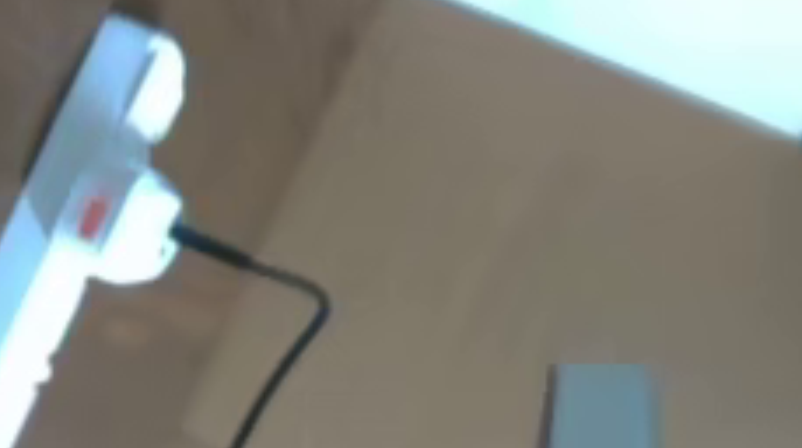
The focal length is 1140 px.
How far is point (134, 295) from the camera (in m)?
0.685
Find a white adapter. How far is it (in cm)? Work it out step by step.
Pixel: (99, 204)
Edge pixels: (7, 225), (128, 282)
Apparent span = √((128 − 7)² + (282 − 225)²) = 134 px
True span ≈ 5.6 cm
Depth = focal length × true span / apparent span = 1140 × 5.6 / 134 = 47.6 cm
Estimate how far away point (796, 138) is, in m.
0.879
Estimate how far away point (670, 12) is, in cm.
77.8
